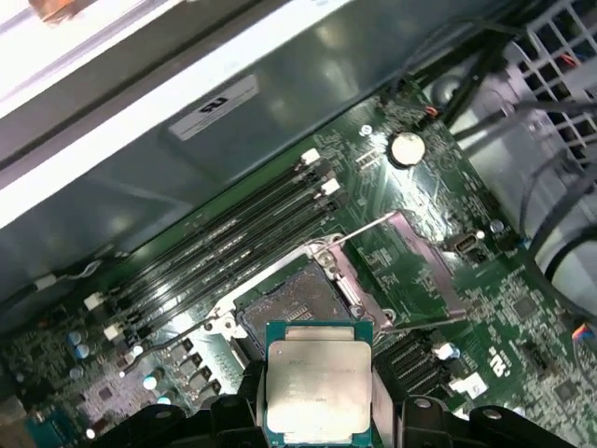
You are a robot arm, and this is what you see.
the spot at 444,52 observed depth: 9.6 inches.
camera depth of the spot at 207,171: 6.8 inches.
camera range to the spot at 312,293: 8.8 inches.
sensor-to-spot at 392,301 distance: 8.9 inches.
